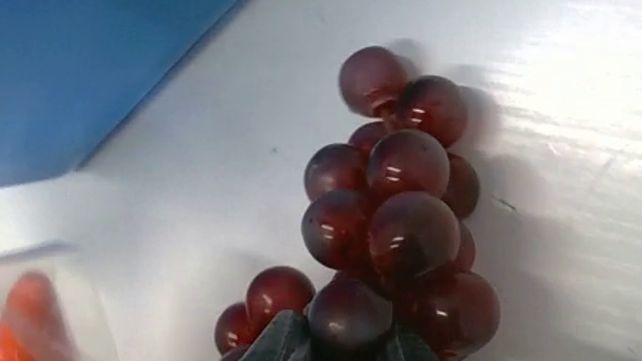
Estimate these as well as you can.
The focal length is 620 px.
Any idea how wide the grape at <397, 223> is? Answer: Roughly 2.1 centimeters
